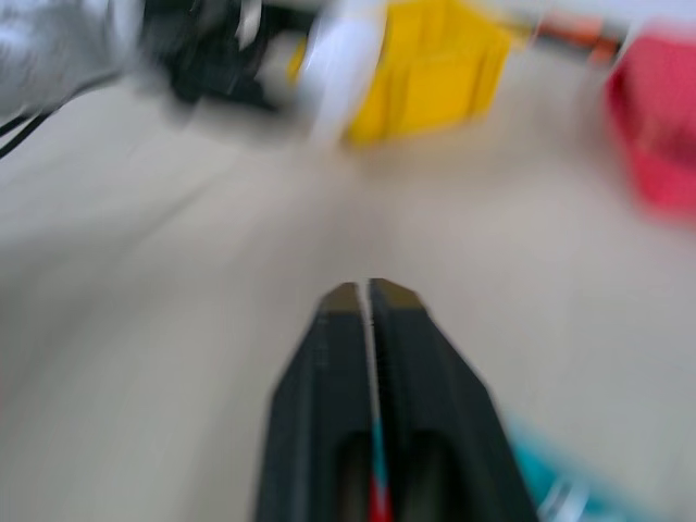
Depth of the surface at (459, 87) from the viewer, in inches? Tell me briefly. Measured from the camera, the surface at (459, 87) is 14.6 inches away.
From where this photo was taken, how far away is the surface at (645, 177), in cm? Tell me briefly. The distance between the lens and the surface at (645, 177) is 32.7 centimeters.
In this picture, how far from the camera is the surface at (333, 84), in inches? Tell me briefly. Seen from the camera, the surface at (333, 84) lies at a depth of 6.3 inches.
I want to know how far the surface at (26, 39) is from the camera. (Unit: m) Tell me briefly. From the lens, the surface at (26, 39) is about 0.202 meters away.
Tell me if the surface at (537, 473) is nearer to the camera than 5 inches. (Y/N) N
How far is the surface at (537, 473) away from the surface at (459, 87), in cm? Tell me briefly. The straight-line distance between the surface at (537, 473) and the surface at (459, 87) is 30.1 centimeters.
